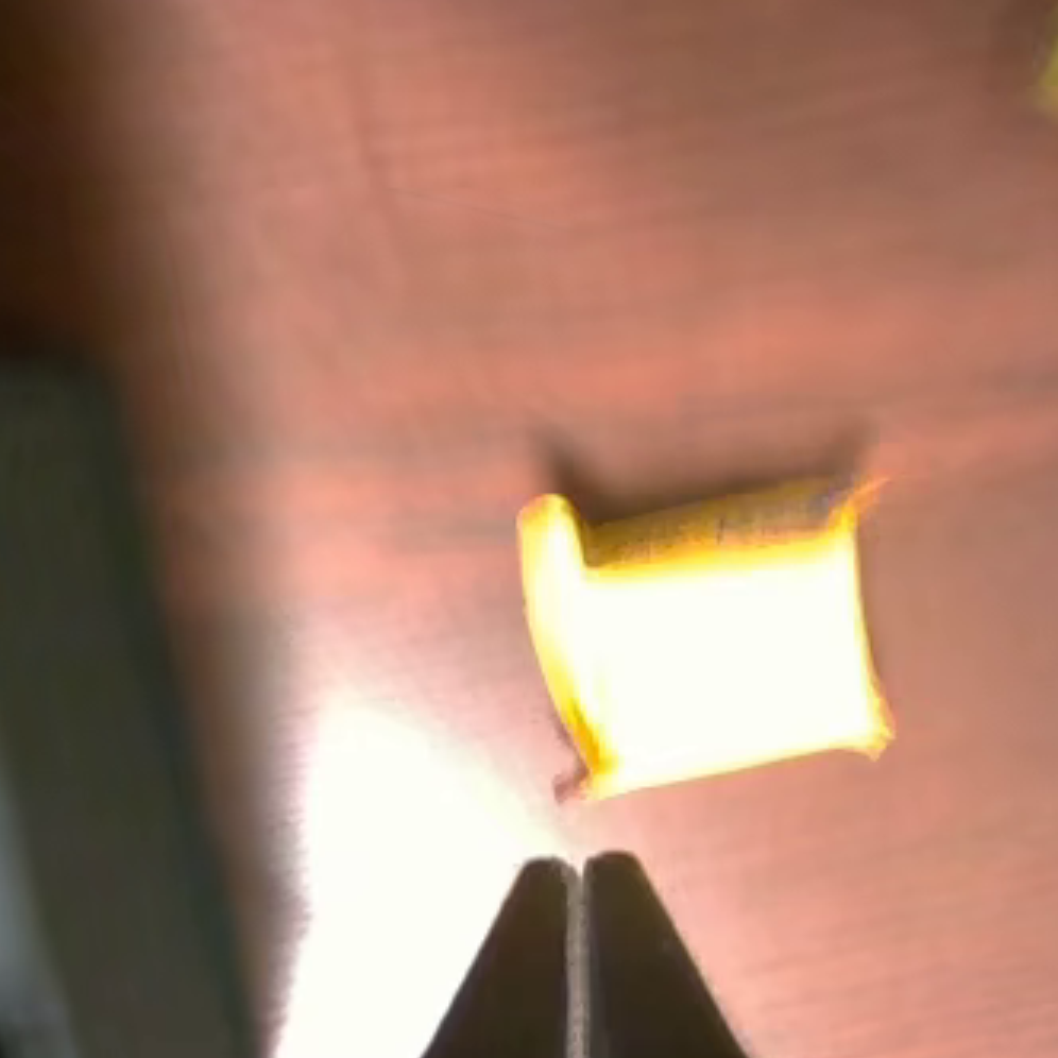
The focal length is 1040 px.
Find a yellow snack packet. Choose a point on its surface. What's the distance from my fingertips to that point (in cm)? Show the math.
Where the fingertips would meet: at (561, 932), depth ≈ 9.5 cm
Yellow snack packet: at (689, 603), depth ≈ 20.2 cm
Ahead = object depth - fingertip depth = 20.2 - 9.5 = 10.7 cm
Right of the fingertips ≈ 2.5 cm
Down from the fingertips ≈ -2.5 cm
Total distance = √(ahead² + right² + down²) = √(10.7² + 2.5² + (-2.5)²) = 11.3 cm
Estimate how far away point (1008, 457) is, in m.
0.222
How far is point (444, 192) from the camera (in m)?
0.204
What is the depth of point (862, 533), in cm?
22.3
